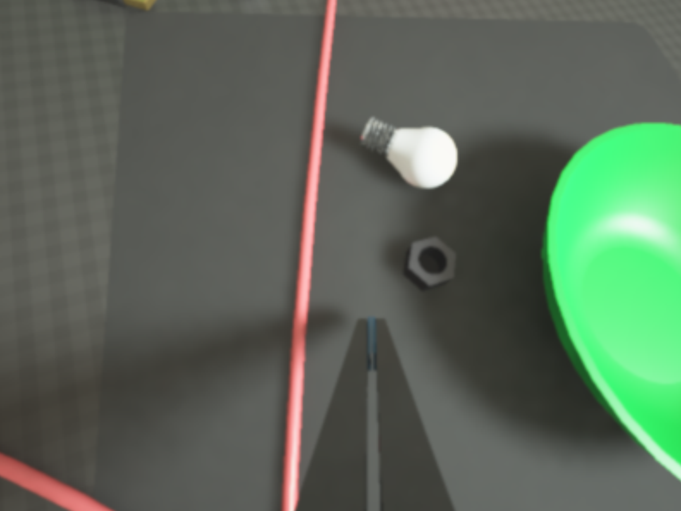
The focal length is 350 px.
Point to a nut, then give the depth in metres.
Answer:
[437, 255], 0.152 metres

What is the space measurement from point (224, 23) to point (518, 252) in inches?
7.72

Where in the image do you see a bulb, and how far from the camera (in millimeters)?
[413,152], 148 millimeters

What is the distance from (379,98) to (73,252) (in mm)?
154

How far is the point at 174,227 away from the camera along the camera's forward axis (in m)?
0.15

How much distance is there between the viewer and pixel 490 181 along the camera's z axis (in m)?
0.17

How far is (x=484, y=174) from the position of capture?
175 millimetres

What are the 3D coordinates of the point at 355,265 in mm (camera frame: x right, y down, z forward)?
(7, 4, 152)

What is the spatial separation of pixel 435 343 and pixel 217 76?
0.17 meters

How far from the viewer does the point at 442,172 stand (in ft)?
0.49

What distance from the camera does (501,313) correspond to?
15.0 centimetres

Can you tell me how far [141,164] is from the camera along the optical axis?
160 mm

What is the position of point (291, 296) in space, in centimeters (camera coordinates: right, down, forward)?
(-1.9, 1.6, 14.5)

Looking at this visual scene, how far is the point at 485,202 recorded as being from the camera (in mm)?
169

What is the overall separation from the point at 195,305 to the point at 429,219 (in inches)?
4.18

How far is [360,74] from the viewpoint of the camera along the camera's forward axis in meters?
0.19
